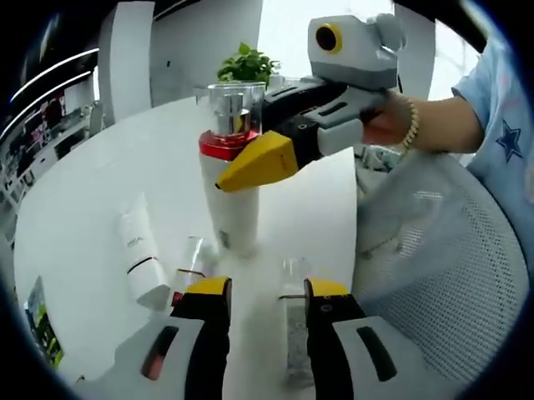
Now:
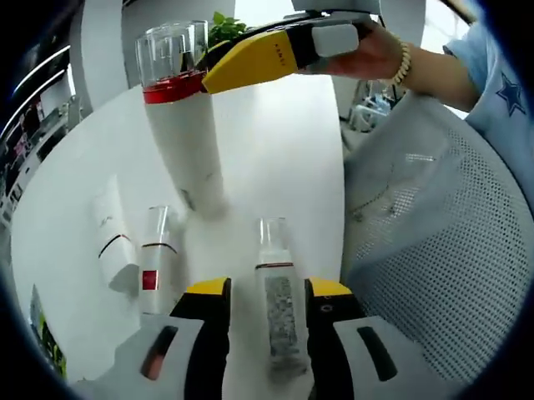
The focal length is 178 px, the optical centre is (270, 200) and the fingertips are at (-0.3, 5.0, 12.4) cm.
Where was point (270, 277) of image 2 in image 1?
[291, 306]
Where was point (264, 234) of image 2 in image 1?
[287, 271]
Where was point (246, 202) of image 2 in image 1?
[275, 244]
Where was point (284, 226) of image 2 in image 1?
[303, 264]
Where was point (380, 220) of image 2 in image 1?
[388, 259]
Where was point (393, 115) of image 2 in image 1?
[404, 165]
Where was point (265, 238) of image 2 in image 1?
[288, 274]
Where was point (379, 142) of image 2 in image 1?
[390, 189]
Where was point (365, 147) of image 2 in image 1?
[378, 194]
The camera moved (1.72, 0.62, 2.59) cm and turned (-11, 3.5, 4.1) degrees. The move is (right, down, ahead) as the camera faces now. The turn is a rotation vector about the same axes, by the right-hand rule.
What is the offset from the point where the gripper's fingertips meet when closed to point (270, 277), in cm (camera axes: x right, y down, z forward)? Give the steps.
Match in image 1: (291, 306)
Lens distortion: too large to triangulate
Depth: about 10.8 cm
Right of the camera: about 0.0 cm
Down from the camera: about 5.0 cm
Offset = (right, down, depth) - fingertips = (0.0, 5.0, 10.8) - (-0.3, 5.0, 12.4) = (0.3, 0.0, -1.6) cm
Would closing now pinch that exact spot? yes
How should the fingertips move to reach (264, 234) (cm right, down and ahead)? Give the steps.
Match in image 1: (287, 271)
Lens distortion: too large to triangulate
Depth: about 14.8 cm
Right of the camera = (x - centre x) * depth / focal length = (264 - 270) * 14.8 / 178 = -0.5 cm
Down from the camera = (y - centre y) * depth / focal length = (234 - 200) * 14.8 / 178 = 2.8 cm
Offset = (right, down, depth) - fingertips = (-0.5, 2.8, 14.8) - (-0.3, 5.0, 12.4) = (-0.2, -2.2, 2.4) cm
Would closing now pinch that exact spot? no
